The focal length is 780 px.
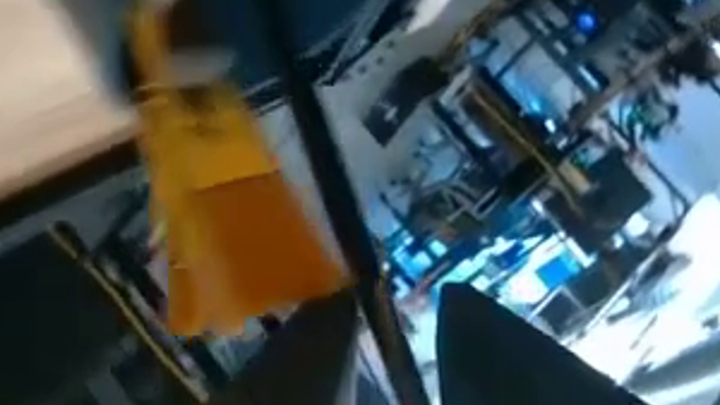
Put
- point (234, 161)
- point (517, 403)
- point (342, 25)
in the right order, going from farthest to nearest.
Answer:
1. point (342, 25)
2. point (234, 161)
3. point (517, 403)

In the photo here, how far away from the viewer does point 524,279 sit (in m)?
4.724

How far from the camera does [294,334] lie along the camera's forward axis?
8.5cm

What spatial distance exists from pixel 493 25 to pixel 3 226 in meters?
4.381

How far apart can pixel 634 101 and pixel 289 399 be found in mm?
4815

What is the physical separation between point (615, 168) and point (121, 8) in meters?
4.656

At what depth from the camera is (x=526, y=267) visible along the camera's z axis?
470.3 cm

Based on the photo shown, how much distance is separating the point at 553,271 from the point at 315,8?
4.655m

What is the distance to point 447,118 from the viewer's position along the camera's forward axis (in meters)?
4.603

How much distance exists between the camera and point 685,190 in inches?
178.46

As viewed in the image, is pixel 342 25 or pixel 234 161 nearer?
pixel 234 161

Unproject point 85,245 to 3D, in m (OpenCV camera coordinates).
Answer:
(-0.912, 0.145, 2.539)

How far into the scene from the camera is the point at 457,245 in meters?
4.776

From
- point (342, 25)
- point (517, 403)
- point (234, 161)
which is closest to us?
point (517, 403)

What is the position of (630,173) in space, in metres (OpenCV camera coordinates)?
(1.550, -0.161, 4.522)

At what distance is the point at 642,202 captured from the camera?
178.24 inches

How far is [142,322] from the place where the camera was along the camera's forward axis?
2.458m

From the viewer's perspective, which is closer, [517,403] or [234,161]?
[517,403]

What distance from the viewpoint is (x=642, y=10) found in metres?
4.704

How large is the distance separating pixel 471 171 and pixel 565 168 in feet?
1.755

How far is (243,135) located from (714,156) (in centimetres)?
489.7

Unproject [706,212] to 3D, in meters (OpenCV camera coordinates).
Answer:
(1.995, 0.060, 4.523)
